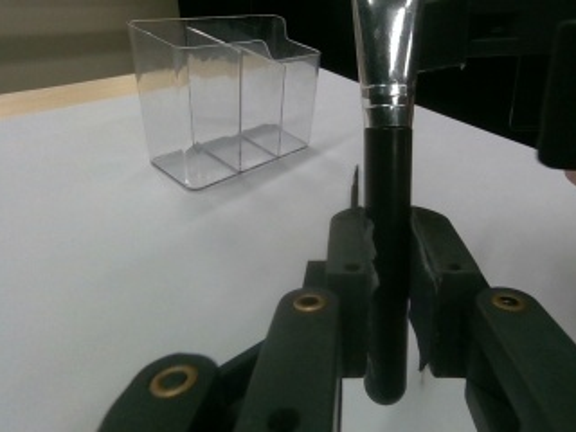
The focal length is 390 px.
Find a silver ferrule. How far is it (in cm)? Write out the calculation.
Location: (387, 20)
Opposite edges: (359, 63), (416, 63)
Size in the image = 416 - 359 = 57 px
Physical size ≈ 1.2 cm
Distance from the camera = focal length · physical size / size in the image = 390 · 1.2 / 57 = 8.2 cm
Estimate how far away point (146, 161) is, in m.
0.297
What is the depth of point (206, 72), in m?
0.236
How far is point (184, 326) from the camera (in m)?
0.190
